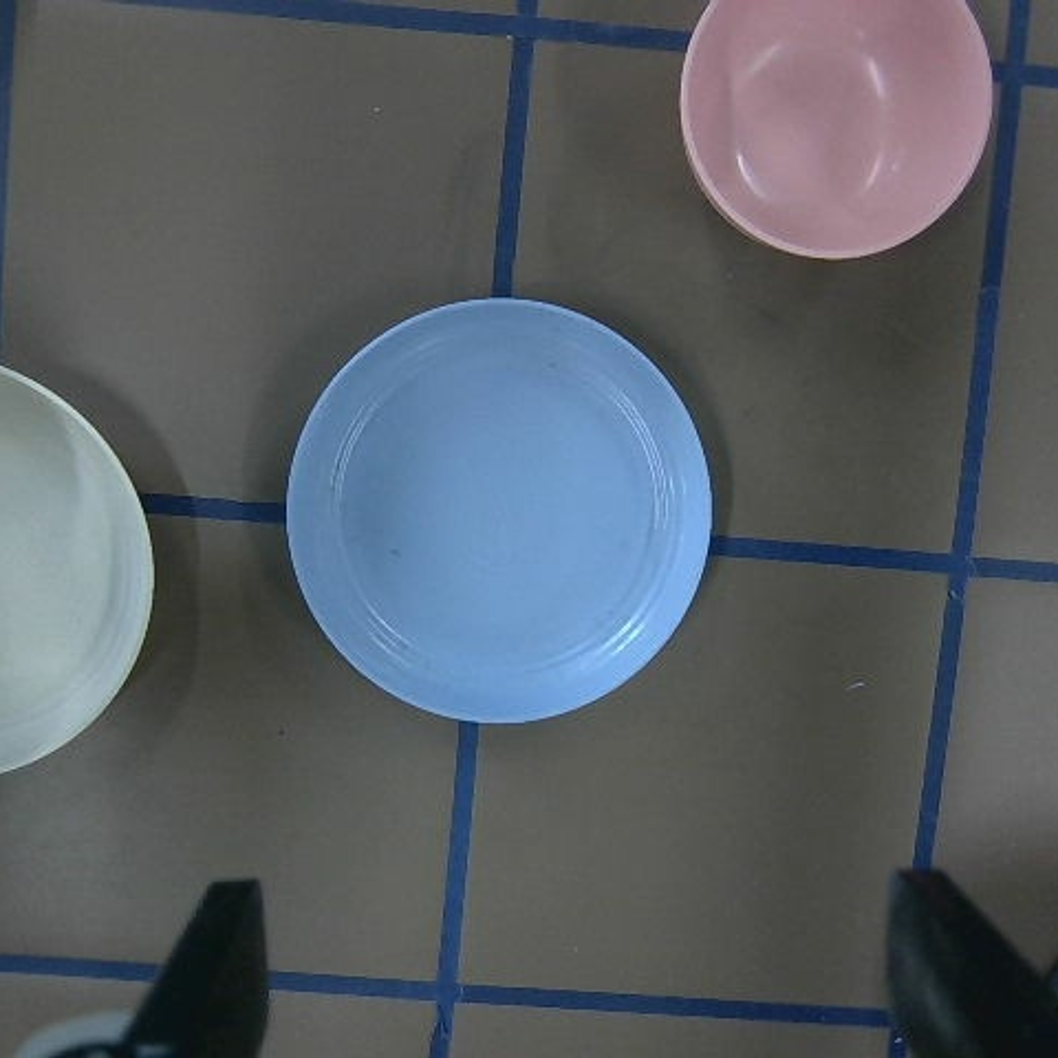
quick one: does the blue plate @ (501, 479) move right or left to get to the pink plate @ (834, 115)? Right
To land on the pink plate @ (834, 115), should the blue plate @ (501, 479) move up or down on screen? Up
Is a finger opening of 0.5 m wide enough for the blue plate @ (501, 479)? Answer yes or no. Yes
